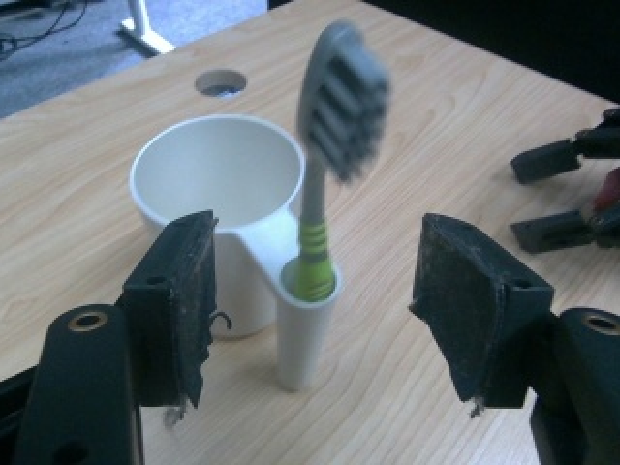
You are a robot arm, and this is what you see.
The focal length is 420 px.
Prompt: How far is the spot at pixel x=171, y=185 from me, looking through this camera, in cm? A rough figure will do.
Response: 21

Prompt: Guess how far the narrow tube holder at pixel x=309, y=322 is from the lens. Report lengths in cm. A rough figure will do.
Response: 15

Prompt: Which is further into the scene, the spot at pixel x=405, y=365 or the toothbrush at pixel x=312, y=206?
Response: spot at pixel x=405, y=365

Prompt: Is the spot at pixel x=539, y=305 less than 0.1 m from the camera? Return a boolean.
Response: True

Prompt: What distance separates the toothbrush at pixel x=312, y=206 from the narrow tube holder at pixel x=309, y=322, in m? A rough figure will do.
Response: 0.05

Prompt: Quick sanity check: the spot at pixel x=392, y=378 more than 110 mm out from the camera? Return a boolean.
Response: True

